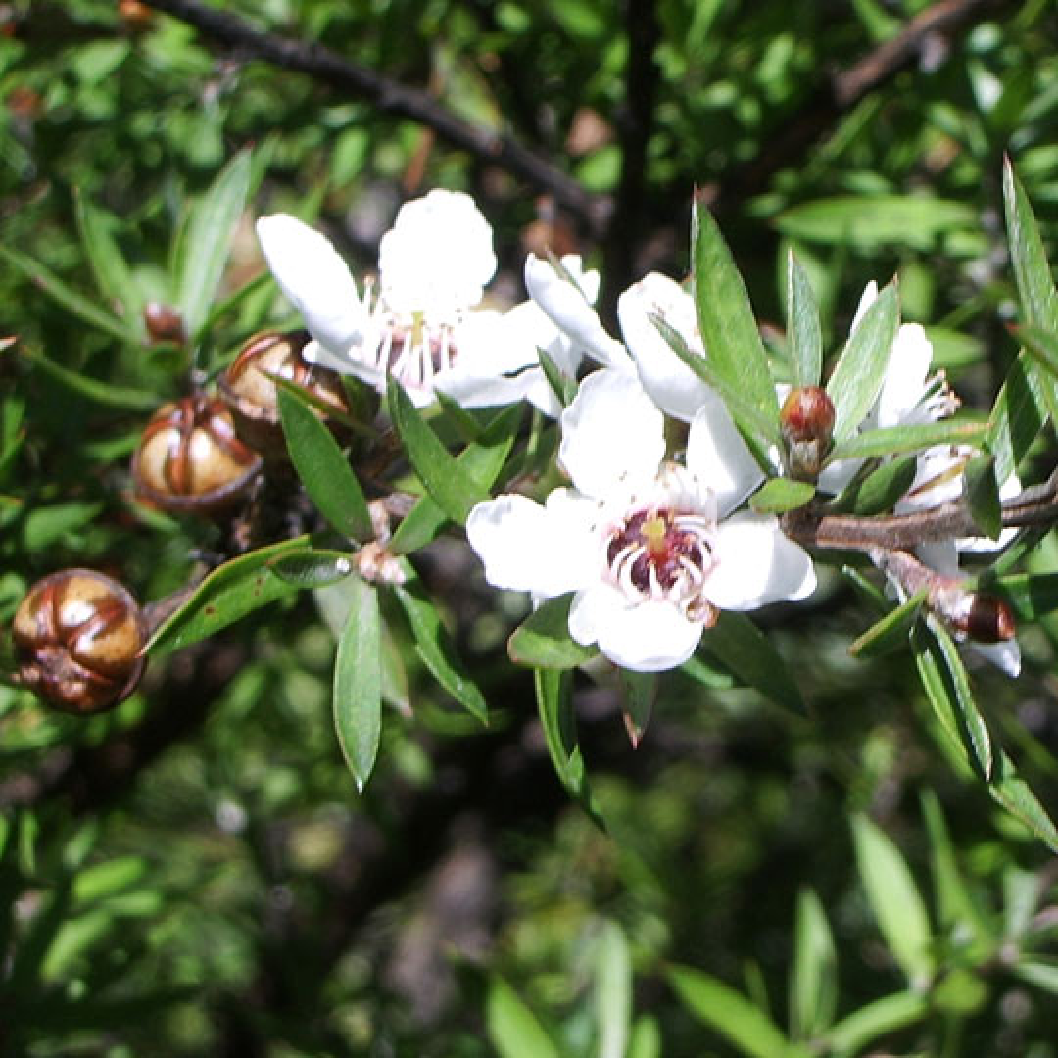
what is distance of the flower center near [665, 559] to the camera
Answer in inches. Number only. 4.1
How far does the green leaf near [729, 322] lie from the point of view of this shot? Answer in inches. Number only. 3.9
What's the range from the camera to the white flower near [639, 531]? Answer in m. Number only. 0.105
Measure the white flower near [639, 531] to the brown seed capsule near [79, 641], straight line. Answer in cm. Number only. 3.0
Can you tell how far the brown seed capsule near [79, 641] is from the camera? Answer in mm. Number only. 112
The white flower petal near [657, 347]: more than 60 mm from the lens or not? yes
